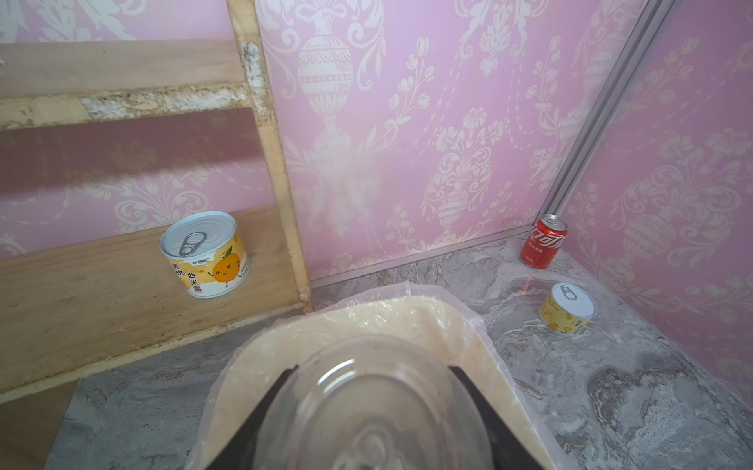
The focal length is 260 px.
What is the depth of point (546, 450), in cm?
16.4
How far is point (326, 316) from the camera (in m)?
0.23
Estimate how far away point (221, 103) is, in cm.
16.8
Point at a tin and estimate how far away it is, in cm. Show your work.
Location: (202, 248)
Endpoints: (188, 216), (226, 292)
Apparent size = √((226 − 188)² + (292 − 216)²) = 85 px
True size ≈ 9.5 cm
Depth = focal length × true size ÷ apparent size = 260 × 9.5 ÷ 85 = 29.1 cm
